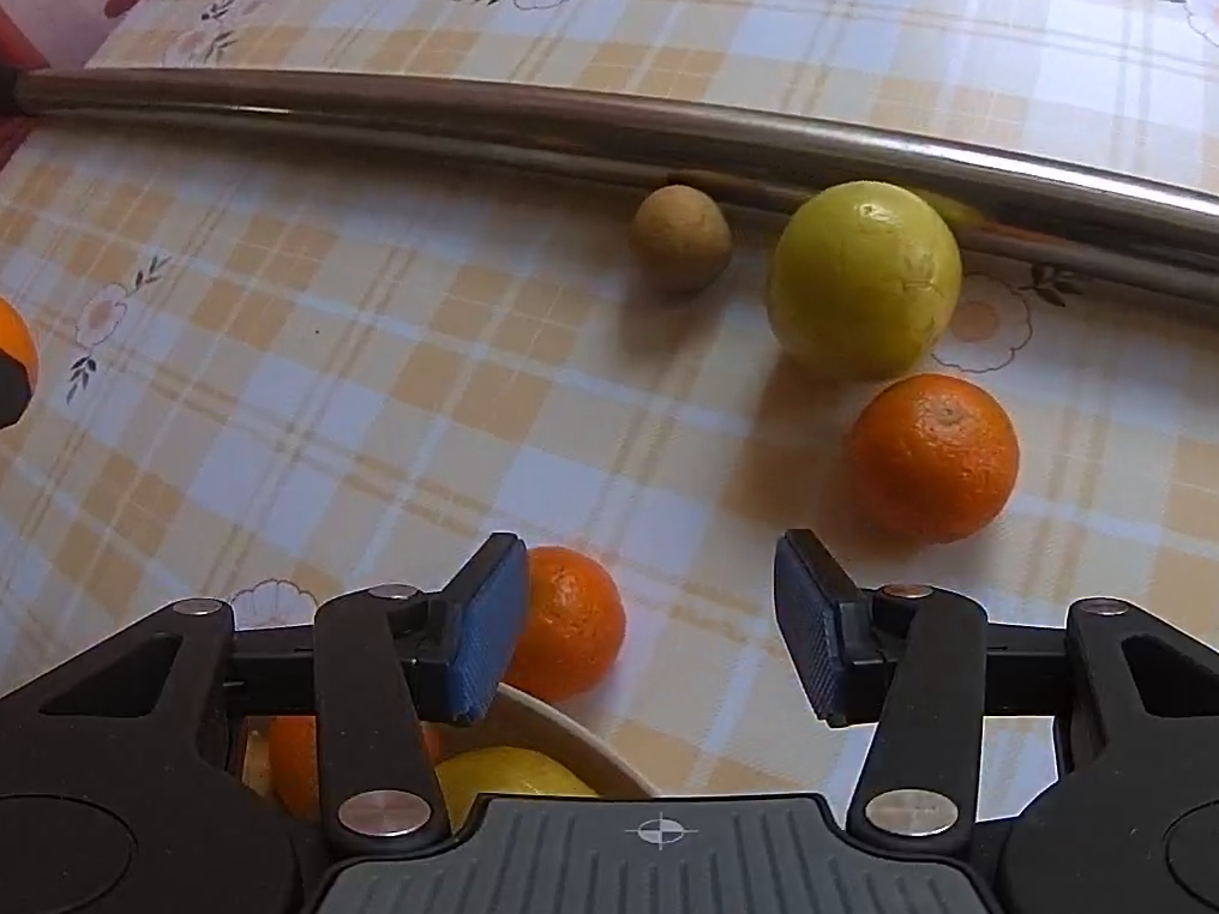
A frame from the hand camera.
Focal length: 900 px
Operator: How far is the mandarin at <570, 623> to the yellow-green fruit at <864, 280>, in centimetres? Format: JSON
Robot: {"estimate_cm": 9.6}
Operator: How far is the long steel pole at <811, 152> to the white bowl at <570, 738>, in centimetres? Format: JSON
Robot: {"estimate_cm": 15.3}
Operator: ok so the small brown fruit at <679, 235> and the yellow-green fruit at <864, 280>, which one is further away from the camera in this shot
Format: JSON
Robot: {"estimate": "small brown fruit"}
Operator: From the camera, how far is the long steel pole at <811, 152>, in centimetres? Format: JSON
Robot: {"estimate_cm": 22.7}
